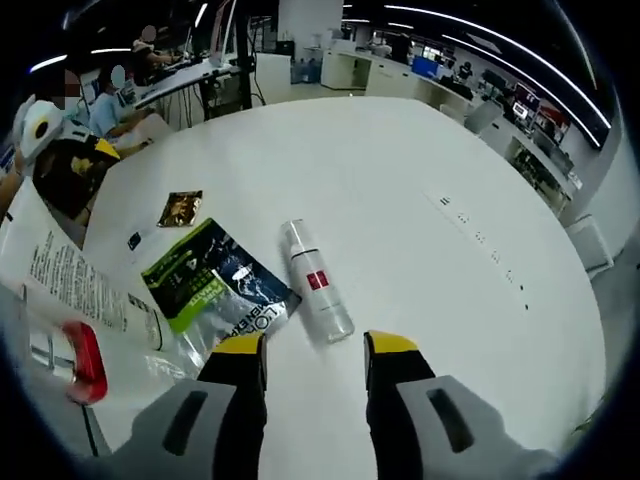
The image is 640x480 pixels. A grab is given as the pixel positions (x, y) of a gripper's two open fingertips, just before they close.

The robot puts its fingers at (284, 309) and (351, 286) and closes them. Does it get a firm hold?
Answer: Yes

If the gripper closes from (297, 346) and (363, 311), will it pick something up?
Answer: No

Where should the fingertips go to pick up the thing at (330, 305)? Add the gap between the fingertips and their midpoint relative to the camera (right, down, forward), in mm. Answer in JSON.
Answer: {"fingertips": [[285, 289], [335, 272]], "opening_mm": 51, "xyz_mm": [-6, 39, 199]}

